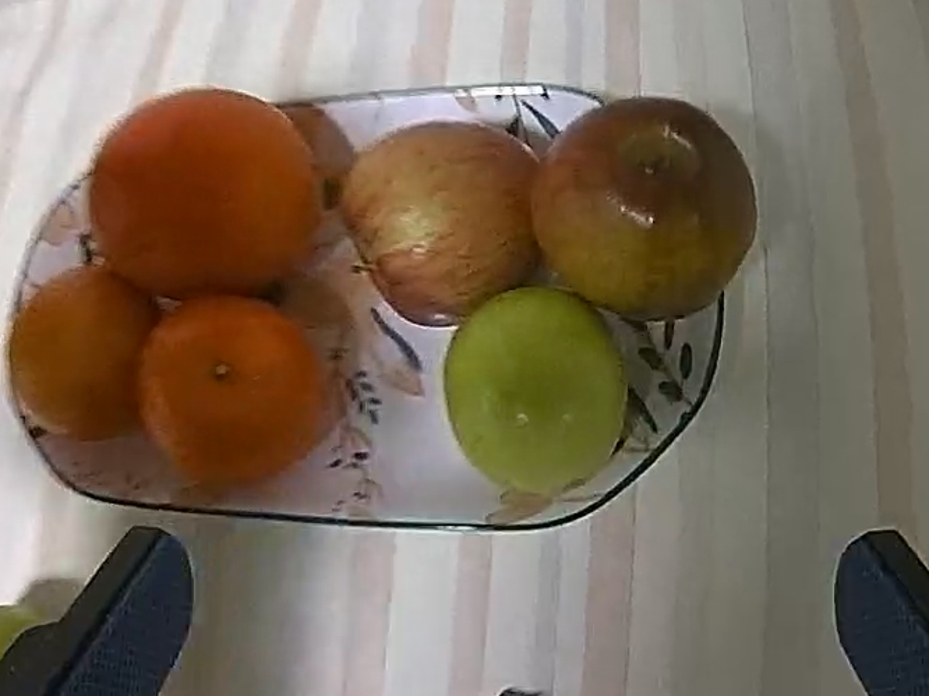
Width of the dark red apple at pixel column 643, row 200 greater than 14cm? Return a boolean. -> false
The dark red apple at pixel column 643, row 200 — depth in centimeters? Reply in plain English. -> From the viewpoint of this photo, the dark red apple at pixel column 643, row 200 is 23.0cm away.
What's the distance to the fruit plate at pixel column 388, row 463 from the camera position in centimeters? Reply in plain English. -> The fruit plate at pixel column 388, row 463 sits 28.6cm from the camera.
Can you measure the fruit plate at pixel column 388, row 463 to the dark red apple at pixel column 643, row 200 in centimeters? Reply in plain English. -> As the crow flies, the fruit plate at pixel column 388, row 463 to the dark red apple at pixel column 643, row 200 is 12.6cm.
